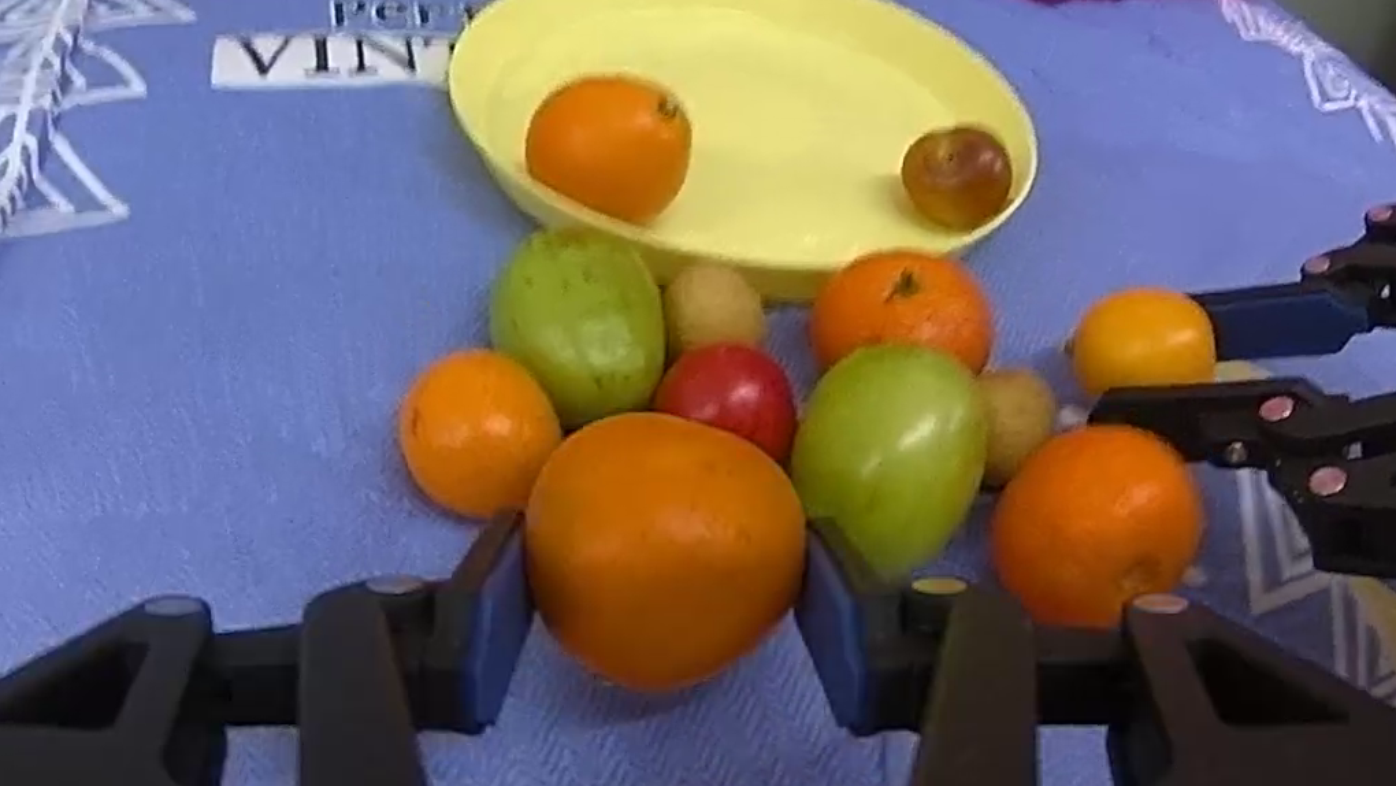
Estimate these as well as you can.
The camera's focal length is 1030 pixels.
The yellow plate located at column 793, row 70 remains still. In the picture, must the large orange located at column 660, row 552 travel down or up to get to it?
up

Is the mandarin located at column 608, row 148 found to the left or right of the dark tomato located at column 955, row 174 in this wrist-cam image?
left

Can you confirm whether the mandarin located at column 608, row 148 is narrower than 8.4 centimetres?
yes

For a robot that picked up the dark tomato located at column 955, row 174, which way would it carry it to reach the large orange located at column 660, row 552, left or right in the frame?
left

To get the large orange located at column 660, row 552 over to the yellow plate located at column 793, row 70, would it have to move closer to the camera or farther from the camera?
farther

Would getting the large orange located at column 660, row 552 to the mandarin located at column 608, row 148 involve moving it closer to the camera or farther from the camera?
farther

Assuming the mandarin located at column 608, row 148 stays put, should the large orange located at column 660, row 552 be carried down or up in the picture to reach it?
up

